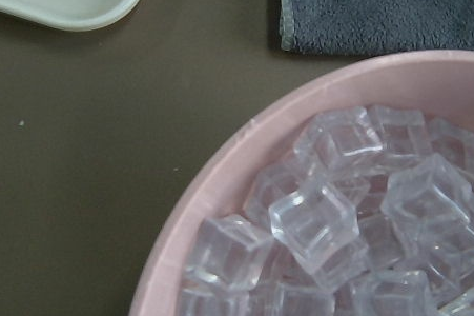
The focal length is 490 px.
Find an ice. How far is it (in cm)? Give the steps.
Position in the image: (227, 256)
Edges: (215, 288), (242, 218)
Size in the image = sqrt((242 - 215)^2 + (288 - 218)^2) = 75 px
Physical size: about 2.6 cm
Distance from the camera = focal length * physical size / size in the image = 490 * 2.6 / 75 = 17.0 cm
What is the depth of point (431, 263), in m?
0.185
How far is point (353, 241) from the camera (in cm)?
18.2
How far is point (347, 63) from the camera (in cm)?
25.8
